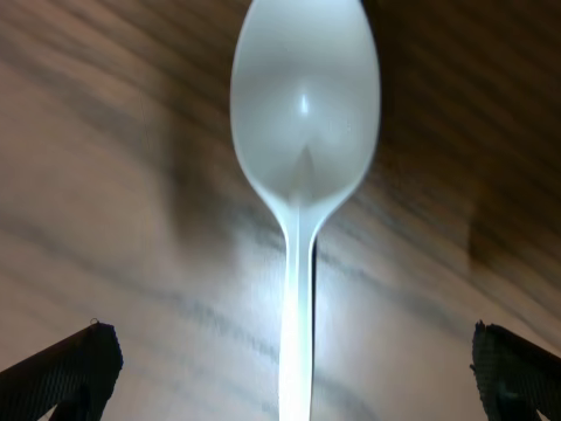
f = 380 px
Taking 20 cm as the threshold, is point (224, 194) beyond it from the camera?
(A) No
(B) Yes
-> A
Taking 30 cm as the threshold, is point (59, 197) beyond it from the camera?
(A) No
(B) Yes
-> A
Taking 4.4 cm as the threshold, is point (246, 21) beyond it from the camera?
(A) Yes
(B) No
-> A
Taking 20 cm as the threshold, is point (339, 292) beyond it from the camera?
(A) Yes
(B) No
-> B
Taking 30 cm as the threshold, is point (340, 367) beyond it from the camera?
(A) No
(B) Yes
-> A
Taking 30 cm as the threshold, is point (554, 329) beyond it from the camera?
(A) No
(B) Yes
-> A
